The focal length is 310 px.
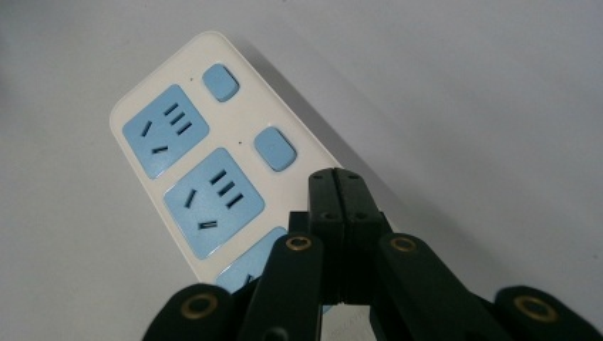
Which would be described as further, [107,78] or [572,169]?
[107,78]

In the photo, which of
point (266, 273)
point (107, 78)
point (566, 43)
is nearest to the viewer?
point (266, 273)

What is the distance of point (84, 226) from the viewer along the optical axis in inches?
6.69

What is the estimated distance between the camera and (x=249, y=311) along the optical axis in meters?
0.051

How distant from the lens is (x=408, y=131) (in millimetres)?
143

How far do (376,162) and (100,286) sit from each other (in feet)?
0.502

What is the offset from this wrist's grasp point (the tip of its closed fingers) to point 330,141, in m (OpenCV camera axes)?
(0.006, -0.021, 0.038)

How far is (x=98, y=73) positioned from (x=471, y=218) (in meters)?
0.228

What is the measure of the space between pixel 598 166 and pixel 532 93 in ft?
0.126

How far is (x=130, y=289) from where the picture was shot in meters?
0.154

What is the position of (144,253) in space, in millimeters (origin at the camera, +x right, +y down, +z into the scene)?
(-80, 43, 157)

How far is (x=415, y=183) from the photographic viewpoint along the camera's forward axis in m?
0.136

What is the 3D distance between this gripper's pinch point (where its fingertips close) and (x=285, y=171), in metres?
0.018

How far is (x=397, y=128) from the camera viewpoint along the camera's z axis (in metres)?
0.144

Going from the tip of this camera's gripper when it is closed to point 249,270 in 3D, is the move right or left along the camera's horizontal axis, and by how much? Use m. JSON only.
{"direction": "left", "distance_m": 0.028}

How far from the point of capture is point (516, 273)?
0.119 m

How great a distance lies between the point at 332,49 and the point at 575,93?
4.32 inches

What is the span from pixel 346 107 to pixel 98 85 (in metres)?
0.158

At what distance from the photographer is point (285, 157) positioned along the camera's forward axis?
0.395 feet

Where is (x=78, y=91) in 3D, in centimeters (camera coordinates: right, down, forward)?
(-14.3, -5.1, 19.7)

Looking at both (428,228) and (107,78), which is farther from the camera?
(107,78)

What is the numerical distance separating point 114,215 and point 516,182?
0.196 meters

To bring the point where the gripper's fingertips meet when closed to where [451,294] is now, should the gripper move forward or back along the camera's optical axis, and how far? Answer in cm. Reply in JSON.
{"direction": "back", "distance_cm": 5.8}

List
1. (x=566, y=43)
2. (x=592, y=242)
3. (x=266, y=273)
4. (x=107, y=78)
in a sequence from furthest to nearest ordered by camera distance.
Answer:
(x=107, y=78)
(x=566, y=43)
(x=592, y=242)
(x=266, y=273)

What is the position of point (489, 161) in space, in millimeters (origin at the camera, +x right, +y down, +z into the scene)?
(81, -4, 132)

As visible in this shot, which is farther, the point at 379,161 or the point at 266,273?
the point at 379,161

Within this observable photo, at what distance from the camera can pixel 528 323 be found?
0.163ft
